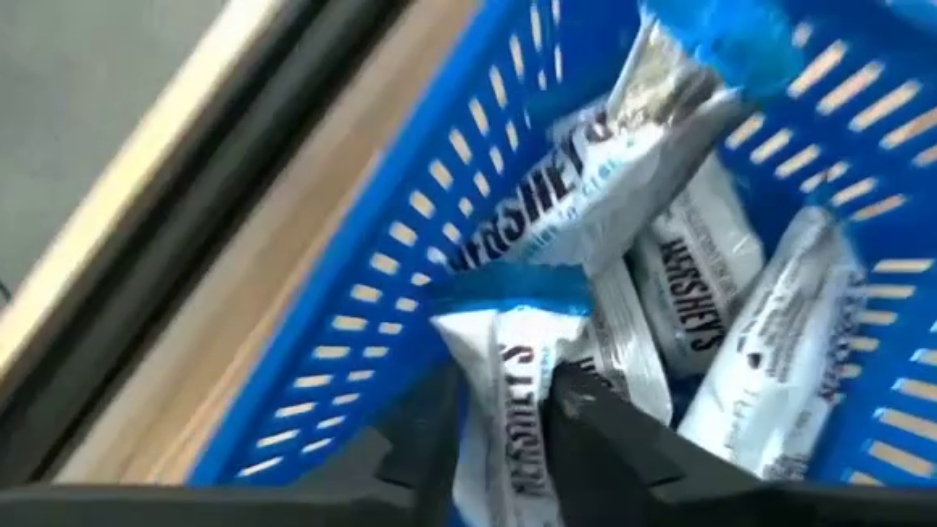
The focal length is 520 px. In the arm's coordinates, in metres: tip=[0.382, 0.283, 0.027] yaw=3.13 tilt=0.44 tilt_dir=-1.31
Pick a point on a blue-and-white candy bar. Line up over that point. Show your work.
Blue-and-white candy bar: pixel (513, 402)
Where the gripper would land: (504, 385)
Offset right in the picture ≈ 0.002 m
Offset up in the picture ≈ -0.001 m
Picture right, in the arm's axes = (cos(yaw), sin(yaw)) = (cos(3.13), sin(3.13)) = (-1.000, 0.012)
Picture up, in the arm's axes = (-sin(yaw), cos(yaw)) = (-0.012, -1.000)
Move = offset right × picture right + offset up × picture up = 0.002 × (-1.000, 0.012) + (-0.001) × (-0.012, -1.000) = (-0.002, 0.001) m
Target = tip + move = (0.382, 0.283) + (-0.002, 0.001) = (0.380, 0.284) m
Length of the move = √((-0.002)² + 0.001²) = 0.002 m
Lined up before moving (within 0.02 m)? 0.002 < 0.02, so yes
